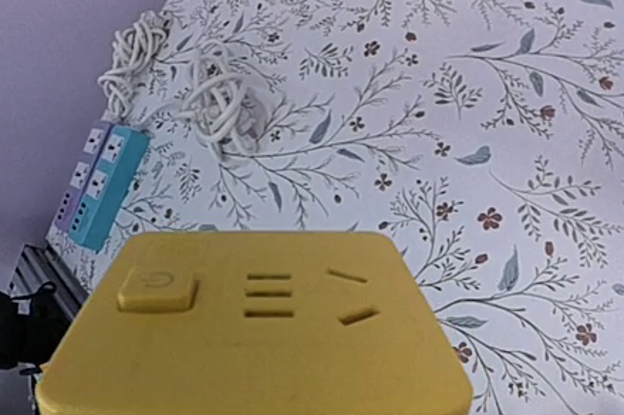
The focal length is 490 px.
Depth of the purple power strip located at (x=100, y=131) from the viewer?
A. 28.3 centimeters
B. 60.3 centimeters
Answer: B
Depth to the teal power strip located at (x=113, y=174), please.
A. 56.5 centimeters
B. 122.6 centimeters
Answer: A
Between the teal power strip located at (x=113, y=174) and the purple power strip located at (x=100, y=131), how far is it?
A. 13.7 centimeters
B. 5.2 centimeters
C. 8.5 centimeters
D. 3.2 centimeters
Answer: C
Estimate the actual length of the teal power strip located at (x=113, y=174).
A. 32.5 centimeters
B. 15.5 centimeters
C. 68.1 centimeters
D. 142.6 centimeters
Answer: B
